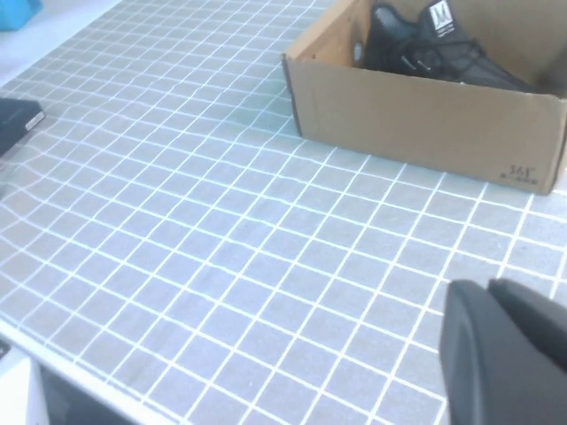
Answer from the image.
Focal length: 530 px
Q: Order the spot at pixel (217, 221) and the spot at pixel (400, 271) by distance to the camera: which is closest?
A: the spot at pixel (400, 271)
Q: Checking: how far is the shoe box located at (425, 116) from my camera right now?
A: 23.0 inches
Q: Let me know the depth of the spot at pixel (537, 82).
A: 28.1 inches
